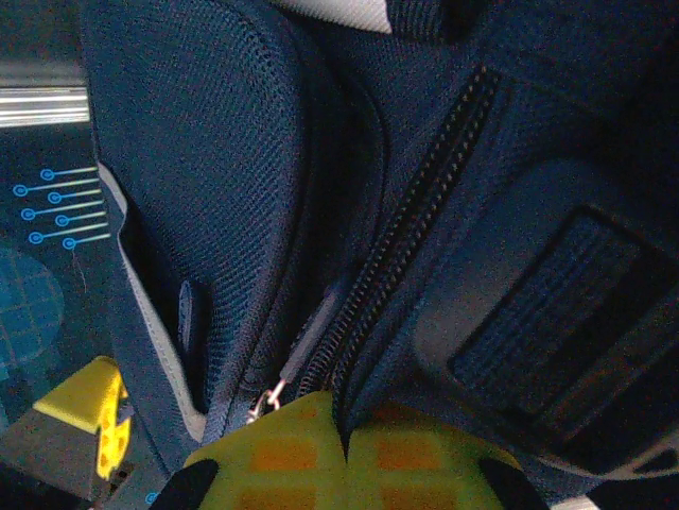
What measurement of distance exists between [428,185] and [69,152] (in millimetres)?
741

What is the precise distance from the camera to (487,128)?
65mm

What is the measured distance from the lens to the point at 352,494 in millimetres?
55

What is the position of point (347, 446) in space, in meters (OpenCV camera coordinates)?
(0.001, 0.031, 0.068)

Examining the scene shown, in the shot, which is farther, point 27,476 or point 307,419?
point 27,476

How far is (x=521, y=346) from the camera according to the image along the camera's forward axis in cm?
6.1

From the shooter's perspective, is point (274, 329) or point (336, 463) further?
point (274, 329)

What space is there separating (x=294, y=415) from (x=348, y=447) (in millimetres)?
14

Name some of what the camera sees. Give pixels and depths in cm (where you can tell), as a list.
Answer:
- bag [212, 158]
- black zipper [423, 202]: 7.2 cm

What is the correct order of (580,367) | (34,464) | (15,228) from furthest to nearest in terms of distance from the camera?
(15,228), (34,464), (580,367)

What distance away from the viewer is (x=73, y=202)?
25.38 inches

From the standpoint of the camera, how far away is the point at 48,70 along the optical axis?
0.575 meters

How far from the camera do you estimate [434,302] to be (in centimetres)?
6.9

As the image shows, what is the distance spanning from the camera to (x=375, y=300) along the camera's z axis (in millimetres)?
78

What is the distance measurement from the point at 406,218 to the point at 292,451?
4.4 centimetres

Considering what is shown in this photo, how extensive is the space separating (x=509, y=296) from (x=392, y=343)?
24 millimetres

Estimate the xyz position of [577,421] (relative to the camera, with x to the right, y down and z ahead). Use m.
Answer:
(0.037, 0.025, 0.064)

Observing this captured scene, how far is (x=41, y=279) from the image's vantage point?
615 mm
